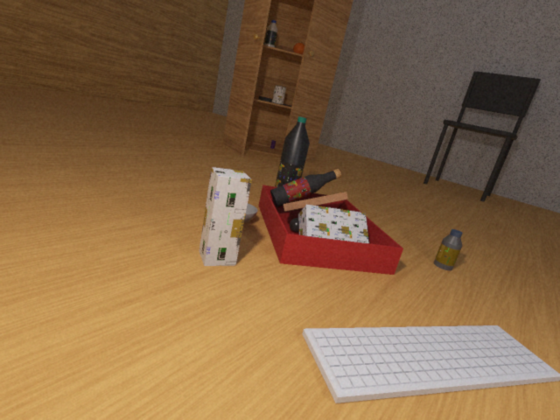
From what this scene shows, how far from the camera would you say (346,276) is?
0.776 m

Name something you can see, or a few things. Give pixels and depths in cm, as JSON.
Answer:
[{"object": "box", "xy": [316, 201], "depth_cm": 92.5}, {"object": "bottle", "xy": [293, 154], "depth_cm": 112.8}]

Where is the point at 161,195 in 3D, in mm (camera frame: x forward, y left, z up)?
(1031, 366, 45)

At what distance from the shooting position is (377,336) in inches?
22.10

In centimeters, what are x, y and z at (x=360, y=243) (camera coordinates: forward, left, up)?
(79.1, -19.2, -8.0)

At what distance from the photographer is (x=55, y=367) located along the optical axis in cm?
39.7

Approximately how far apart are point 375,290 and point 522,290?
0.498 m

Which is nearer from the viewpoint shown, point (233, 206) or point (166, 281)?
point (166, 281)

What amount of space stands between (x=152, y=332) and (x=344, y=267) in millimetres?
470

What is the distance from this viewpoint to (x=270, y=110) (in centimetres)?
237.8

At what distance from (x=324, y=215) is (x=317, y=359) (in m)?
0.434

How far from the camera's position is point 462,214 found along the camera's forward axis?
1.693 m

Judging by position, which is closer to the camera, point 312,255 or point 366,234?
point 312,255

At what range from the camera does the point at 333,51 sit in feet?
6.564

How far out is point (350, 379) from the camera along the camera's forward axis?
455 millimetres

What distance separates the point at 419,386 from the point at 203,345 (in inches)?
12.35

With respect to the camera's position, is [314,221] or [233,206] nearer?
[233,206]

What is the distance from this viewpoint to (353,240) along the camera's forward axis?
86.3cm
